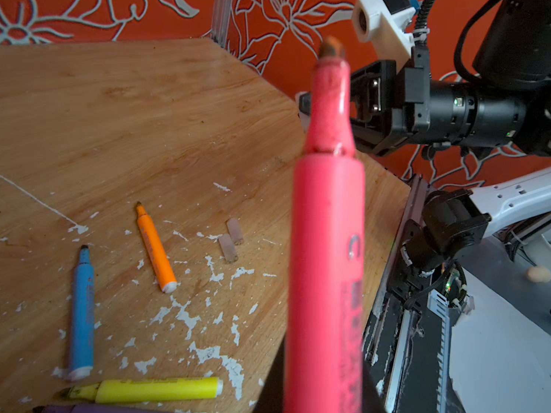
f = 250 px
- Looking at this photo, what's the depth of the point at <528, 326> (millimeters)?
= 428
- Q: distance between the yellow-barrelled pen at <144, 390> and the point at <456, 312> (millimeters)?
= 456
- If I'm looking through this camera, how far away is the yellow-barrelled pen at <144, 390> (millimeters)?
= 240
- Roughly how far is the point at <22, 329> from the point at <528, 326> in the actual scene (millimeters)?
= 746
- From the camera's point of view, which is nearer: the point at <192, 304> or the point at <98, 22>?
= point at <192, 304>
- Compute the depth of the point at <22, 329> in camera coordinates. Use millimeters.
= 259
